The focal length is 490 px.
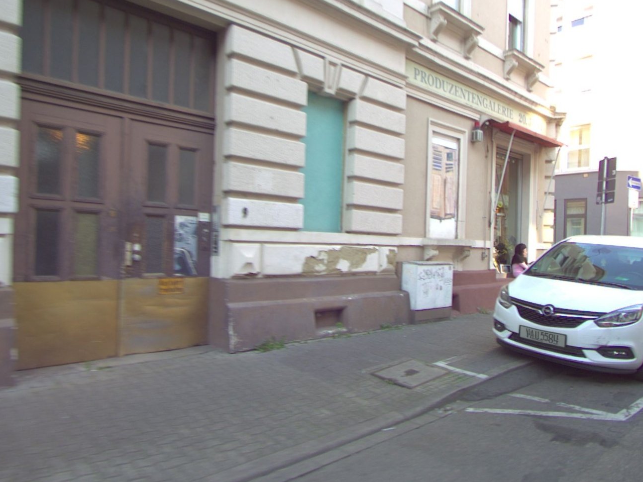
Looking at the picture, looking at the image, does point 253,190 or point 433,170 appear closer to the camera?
point 253,190

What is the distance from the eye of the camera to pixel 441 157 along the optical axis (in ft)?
31.9

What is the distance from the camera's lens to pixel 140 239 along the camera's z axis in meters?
5.59

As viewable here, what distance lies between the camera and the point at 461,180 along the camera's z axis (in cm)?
1014

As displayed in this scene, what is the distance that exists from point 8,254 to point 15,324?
2.17 ft

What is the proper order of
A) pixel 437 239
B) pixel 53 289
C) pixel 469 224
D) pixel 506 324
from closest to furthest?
pixel 53 289
pixel 506 324
pixel 437 239
pixel 469 224

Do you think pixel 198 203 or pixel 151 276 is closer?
pixel 151 276

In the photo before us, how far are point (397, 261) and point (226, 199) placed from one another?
372 cm

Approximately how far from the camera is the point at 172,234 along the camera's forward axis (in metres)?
5.86

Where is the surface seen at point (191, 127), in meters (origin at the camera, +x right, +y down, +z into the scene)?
(-1.59, -1.34, 5.97)

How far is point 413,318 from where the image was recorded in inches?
331

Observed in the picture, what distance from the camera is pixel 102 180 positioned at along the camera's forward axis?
5287mm

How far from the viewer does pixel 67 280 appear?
199 inches

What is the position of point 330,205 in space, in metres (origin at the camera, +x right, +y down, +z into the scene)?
(0.14, -0.53, 7.63)

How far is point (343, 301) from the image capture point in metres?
7.31

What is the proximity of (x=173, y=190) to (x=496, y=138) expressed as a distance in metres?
7.97

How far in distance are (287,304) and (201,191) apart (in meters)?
1.82

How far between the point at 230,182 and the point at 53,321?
2.46m

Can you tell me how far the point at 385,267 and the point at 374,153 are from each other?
5.89 ft

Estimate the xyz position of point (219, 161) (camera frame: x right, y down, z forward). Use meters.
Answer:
(-1.28, -0.96, 6.16)

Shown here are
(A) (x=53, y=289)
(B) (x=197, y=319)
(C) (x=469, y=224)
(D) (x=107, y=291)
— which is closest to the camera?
(A) (x=53, y=289)

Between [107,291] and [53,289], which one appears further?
[107,291]

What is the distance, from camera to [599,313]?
5.70 meters
